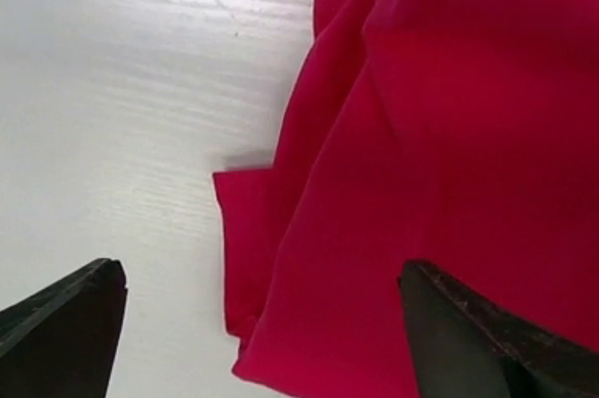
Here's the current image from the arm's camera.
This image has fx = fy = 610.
**Question:** Check the distance from my fingertips to the red cloth seen at (x=532, y=106). Round it.
**Answer:** About 5 inches.

